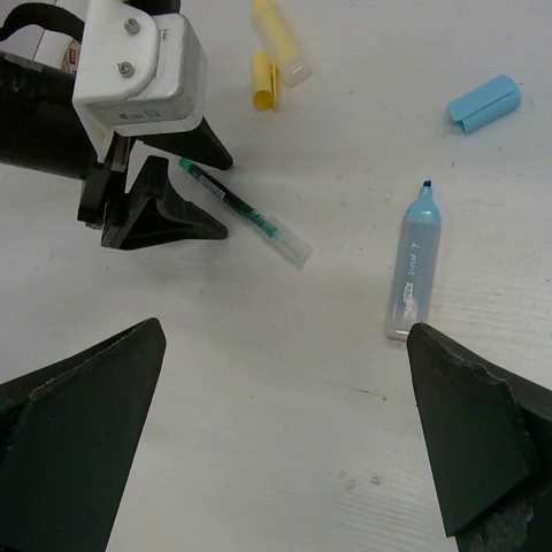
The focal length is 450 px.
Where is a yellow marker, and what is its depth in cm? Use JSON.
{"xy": [276, 35], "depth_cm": 35.3}
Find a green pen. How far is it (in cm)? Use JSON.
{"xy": [271, 229], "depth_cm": 32.8}
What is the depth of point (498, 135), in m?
0.290
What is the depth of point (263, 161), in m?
0.347
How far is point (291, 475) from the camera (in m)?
0.286
